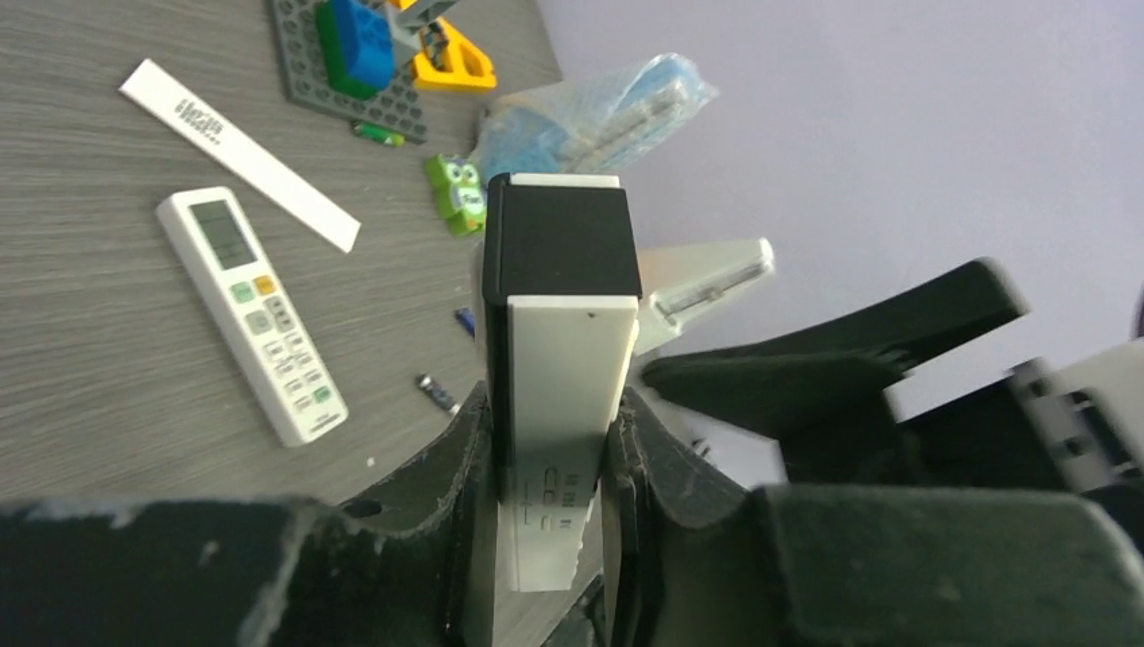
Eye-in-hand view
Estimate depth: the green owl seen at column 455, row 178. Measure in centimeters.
51
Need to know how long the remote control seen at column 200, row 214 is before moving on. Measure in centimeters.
15
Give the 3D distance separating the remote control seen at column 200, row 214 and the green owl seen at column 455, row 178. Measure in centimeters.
23
